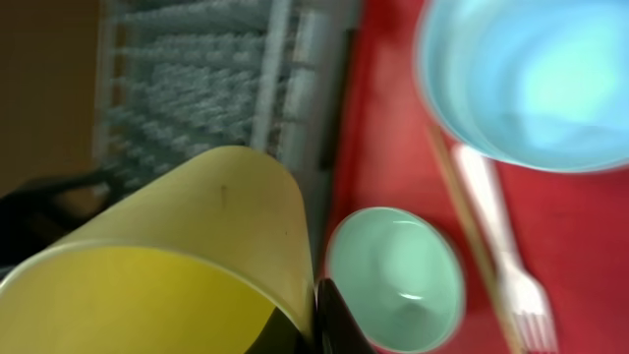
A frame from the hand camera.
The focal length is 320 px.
the spot at pixel 485,67 camera depth = 249 mm
the spot at pixel 219,102 camera distance = 477 mm
larger camera distance the spot at pixel 398,159 or the spot at pixel 486,311 = The spot at pixel 398,159
3D distance between the spot at pixel 596,159 and the spot at pixel 376,124 = 170 mm
